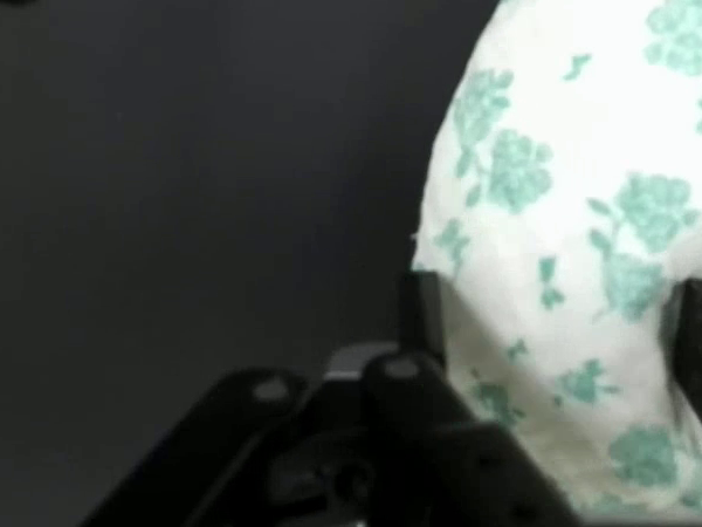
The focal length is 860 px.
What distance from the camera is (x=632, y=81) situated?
149 millimetres

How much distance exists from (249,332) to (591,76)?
0.323 feet

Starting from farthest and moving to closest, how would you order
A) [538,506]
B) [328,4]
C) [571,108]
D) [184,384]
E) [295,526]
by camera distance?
[184,384]
[328,4]
[571,108]
[295,526]
[538,506]

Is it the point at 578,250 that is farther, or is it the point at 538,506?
the point at 578,250

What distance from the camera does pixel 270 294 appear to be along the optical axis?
19.9 cm

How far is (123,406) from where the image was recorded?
216 mm

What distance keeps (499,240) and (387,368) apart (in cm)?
4.3

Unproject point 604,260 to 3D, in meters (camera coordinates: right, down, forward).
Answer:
(0.046, -0.001, 0.152)

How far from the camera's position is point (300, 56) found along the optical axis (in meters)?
0.181

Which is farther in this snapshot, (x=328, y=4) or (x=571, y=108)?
(x=328, y=4)

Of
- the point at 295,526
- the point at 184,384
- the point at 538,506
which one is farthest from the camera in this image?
the point at 184,384

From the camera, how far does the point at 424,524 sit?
10.0cm

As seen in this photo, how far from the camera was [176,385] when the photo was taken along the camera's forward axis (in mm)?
211

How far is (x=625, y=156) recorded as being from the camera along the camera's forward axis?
15.0 centimetres

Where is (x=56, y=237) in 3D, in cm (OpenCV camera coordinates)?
(-6.8, -0.6, 20.6)

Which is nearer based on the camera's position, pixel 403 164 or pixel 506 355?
pixel 506 355

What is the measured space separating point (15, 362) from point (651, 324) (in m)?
0.151

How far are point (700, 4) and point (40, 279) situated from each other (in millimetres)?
157

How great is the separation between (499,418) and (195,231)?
0.264ft

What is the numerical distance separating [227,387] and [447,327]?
0.190 feet

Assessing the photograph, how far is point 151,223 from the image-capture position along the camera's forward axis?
20.0 cm

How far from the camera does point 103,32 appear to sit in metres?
0.188

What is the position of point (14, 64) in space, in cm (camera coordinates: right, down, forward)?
(-7.4, -4.4, 19.5)
